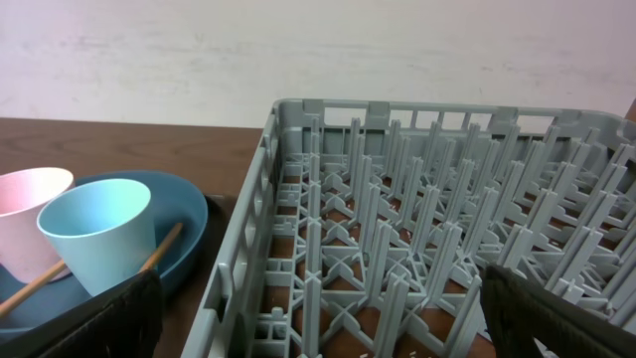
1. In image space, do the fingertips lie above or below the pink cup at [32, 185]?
The fingertips appear below the pink cup at [32, 185] in the shot.
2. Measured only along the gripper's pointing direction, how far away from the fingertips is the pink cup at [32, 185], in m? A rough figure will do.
Estimated 0.19 meters.
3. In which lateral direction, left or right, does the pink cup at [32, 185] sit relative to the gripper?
From what I can see, left.
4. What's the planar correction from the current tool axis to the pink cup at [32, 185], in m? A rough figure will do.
Aligning the claw with the pink cup at [32, 185] in the gripper's frame takes 0.26 meters left and 0.06 meters down.
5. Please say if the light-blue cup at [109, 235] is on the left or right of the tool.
I'd say left.
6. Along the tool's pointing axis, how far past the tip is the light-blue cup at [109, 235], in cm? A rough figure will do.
Around 12 centimeters forward.
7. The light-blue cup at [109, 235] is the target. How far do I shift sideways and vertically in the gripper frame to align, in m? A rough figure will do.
It's 0.15 meters left and 0.06 meters down in the gripper's frame.
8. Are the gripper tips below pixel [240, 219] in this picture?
Yes.
